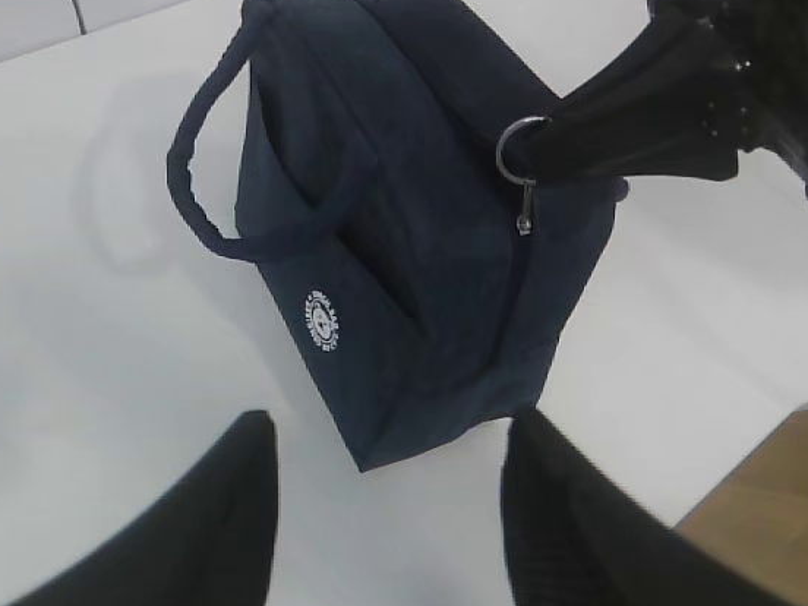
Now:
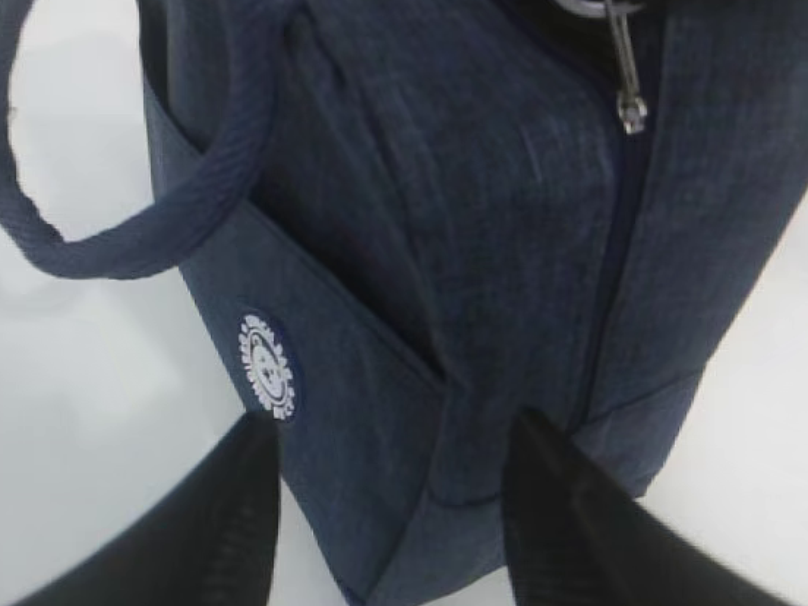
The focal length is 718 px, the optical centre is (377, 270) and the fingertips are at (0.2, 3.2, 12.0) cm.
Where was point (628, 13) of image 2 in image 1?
[532, 184]
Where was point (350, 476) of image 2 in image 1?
[365, 383]
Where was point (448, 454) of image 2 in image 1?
[422, 371]
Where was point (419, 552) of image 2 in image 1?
[401, 423]
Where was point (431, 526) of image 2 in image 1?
[409, 407]
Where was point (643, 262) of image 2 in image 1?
[528, 290]
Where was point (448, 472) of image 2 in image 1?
[422, 379]
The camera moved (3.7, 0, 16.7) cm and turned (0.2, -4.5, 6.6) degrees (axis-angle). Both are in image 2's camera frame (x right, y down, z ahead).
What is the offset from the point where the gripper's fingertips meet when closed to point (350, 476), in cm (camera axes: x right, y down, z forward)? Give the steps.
Match in image 1: (365, 383)
Lens distortion: small
Corrected for the turn = (365, 383) rotated by (-0.2, 4.5, -6.6) degrees = (435, 383)
Shift in y = 383 - 476 = -93 px
Pixels from centre = 383 - 270 = 113 px
Depth = (focal length · move down - pixels from centre · move ahead) / shift = (718 · 0 - 113 · 16.7) / (-93) = (0 - 1887.1) / (-93) = -1887.1 / (-93) = 20.3 cm
Right of the camera = (x - centre x) · depth / focal length = (350 - 377) · 20.3 / 718 = -0.8 cm
Down from the camera = (y - centre y) · depth / focal length = (476 - 270) · 20.3 / 718 = 5.8 cm
From the fingertips = (right, down, depth) - fingertips = (-0.8, 5.8, 20.3) - (0.2, 3.2, 12.0) = (-1.0, 2.6, 8.3) cm
Between the fingers? no
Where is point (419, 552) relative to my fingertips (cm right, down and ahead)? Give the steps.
Match in image 1: (401, 423)
Lens distortion: small
Corrected for the turn = (401, 423) rotated by (-0.2, 4.5, -6.6) degrees = (475, 420)
Shift in y = 420 - 552 = -132 px
Pixels from centre = 420 - 270 = 150 px
Depth = (focal length · move down - pixels from centre · move ahead) / shift = (718 · 0 - 150 · 16.7) / (-132) = (0 - 2505) / (-132) = -2505 / (-132) = 19.0 cm
Right of the camera = (x - centre x) · depth / focal length = (419 - 377) · 19.0 / 718 = 1.1 cm
Down from the camera = (y - centre y) · depth / focal length = (552 - 270) · 19.0 / 718 = 7.5 cm
From the fingertips = (right, down, depth) - fingertips = (1.1, 7.5, 19.0) - (0.2, 3.2, 12.0) = (0.9, 4.3, 7.0) cm
Between the fingers? no
